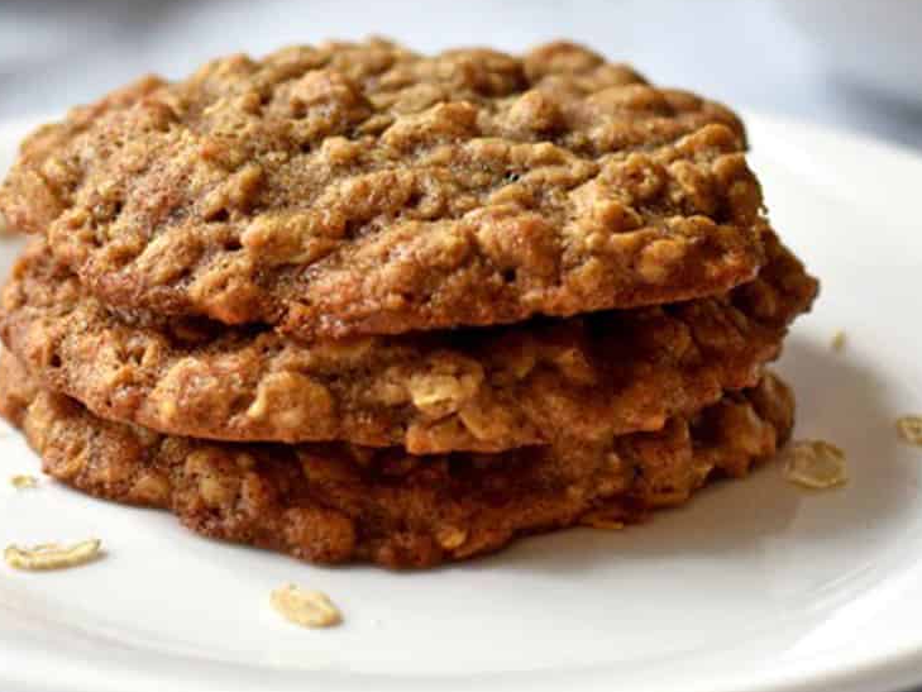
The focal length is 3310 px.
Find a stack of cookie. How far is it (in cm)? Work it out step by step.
Position in the image: (393, 300)
Endpoints: (1, 300), (811, 300)
Apparent size = 811 - 1 = 810 px
Real size ~ 8.4 cm
Depth = focal length * real size / apparent size = 3310 * 8.4 / 810 = 34.3 cm
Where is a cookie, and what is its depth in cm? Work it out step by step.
Position in the image: (400, 372)
Endpoints: (27, 366), (779, 347)
Apparent size = sqrt((779 - 27)**2 + (366 - 347)**2) = 752 px
Real size ~ 7.7 cm
Depth = focal length * real size / apparent size = 3310 * 7.7 / 752 = 33.9 cm
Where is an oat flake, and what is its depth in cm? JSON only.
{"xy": [305, 607], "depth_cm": 33.3}
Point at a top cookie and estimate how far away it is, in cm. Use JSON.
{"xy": [393, 192], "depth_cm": 34.4}
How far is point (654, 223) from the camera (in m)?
0.342
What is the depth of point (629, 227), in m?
0.337
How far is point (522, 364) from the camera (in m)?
0.337
